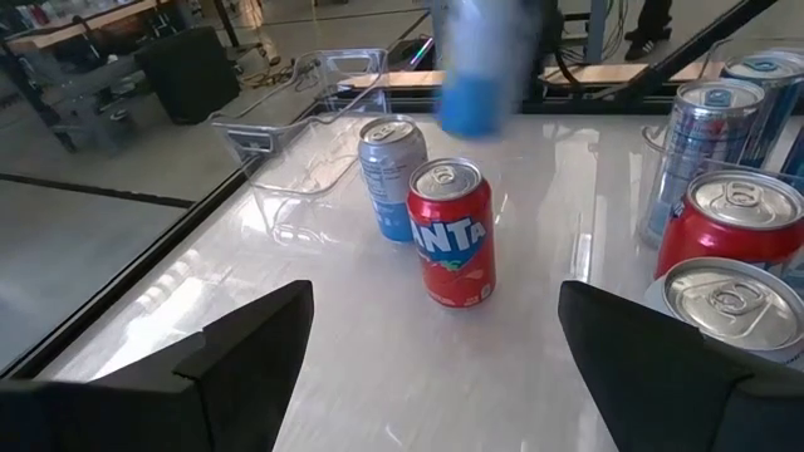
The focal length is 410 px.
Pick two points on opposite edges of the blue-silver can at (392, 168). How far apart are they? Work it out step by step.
Real size ≈ 12.8 cm
Endpoints: (392, 116), (392, 240)
Size in pixels = 240 − 116 = 124 px
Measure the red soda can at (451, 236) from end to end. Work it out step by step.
Real size ≈ 12.6 cm
Endpoints: (446, 158), (457, 307)
Size in pixels = √((457 − 446)² + (307 − 158)²) = 149 px
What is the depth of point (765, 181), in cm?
23.7
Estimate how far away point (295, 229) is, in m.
0.49
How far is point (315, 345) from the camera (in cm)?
35.7
